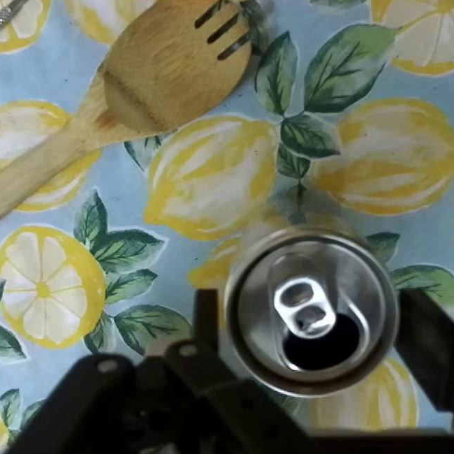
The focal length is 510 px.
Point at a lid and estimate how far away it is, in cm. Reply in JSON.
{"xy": [312, 297], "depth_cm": 15.6}
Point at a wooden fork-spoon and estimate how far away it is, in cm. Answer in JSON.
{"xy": [172, 67], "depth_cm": 28.9}
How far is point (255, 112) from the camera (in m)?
0.298
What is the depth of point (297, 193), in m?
0.305
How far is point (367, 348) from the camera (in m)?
0.165
